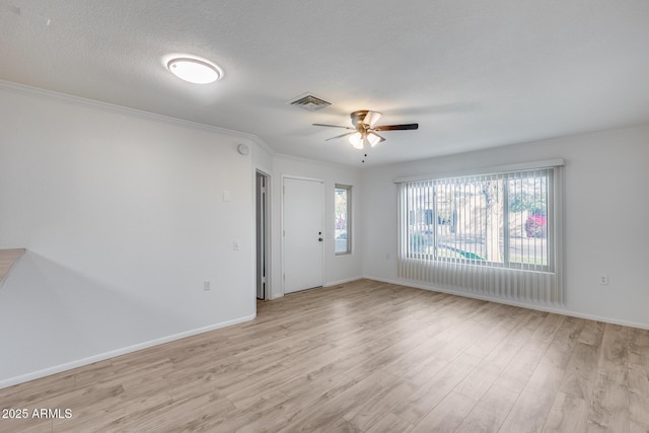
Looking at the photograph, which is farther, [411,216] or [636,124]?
[411,216]

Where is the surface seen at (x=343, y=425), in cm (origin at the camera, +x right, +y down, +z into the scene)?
(12, 139, 192)

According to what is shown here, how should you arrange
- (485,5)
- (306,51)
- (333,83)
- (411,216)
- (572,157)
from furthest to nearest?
(411,216) → (572,157) → (333,83) → (306,51) → (485,5)

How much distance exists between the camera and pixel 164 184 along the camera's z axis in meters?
3.25

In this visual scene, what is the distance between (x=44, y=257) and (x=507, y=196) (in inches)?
226

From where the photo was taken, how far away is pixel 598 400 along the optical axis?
7.16ft

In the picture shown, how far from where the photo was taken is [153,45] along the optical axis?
1884mm

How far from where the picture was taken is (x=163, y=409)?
210 centimetres

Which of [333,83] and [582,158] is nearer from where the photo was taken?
[333,83]

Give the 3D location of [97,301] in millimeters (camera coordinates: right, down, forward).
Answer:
(-2204, 828, 2811)

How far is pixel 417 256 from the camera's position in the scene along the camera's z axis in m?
5.66

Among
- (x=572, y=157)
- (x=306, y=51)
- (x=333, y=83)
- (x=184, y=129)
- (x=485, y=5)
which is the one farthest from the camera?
(x=572, y=157)

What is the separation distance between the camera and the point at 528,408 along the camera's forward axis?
2094 mm

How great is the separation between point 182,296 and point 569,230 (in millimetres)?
5185

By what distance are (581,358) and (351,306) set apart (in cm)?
269

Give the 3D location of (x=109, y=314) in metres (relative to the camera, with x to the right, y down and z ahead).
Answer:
(-2.14, 0.98, 2.87)

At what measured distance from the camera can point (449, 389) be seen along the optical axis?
7.61 ft

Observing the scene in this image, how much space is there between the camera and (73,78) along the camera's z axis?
234 centimetres

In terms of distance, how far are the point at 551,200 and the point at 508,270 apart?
1198 mm

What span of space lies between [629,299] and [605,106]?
2.47m

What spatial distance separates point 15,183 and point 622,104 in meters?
5.71

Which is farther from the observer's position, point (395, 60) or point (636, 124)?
point (636, 124)

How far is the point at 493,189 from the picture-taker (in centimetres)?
467
